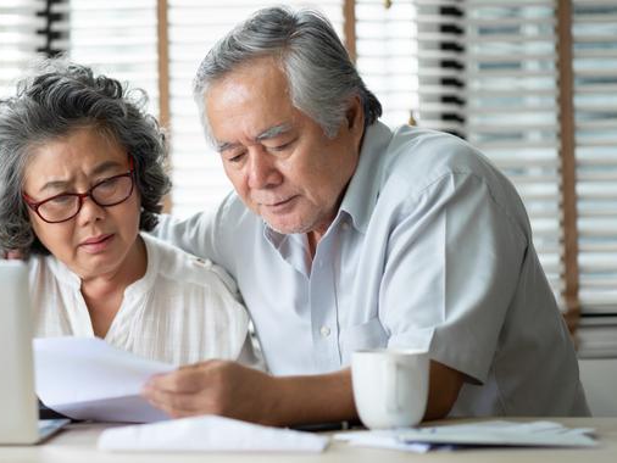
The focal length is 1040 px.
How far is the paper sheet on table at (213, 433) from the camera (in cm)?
140.0
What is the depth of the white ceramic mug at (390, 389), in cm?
149.7
